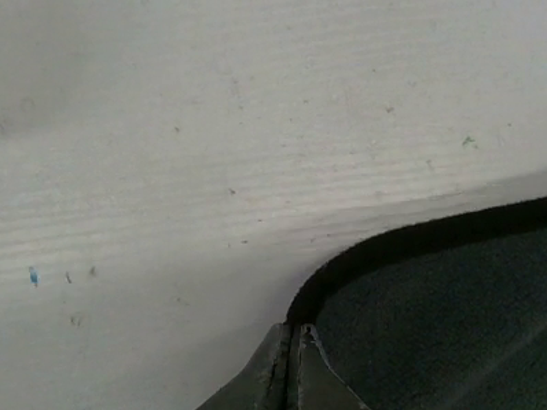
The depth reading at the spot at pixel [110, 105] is 19 cm.
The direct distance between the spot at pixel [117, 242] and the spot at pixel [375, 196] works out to 9 cm.
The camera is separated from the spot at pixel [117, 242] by 18 cm.
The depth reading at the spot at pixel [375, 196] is 19 cm.
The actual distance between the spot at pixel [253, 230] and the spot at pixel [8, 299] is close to 8 cm.
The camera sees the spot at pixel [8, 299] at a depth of 18 cm.
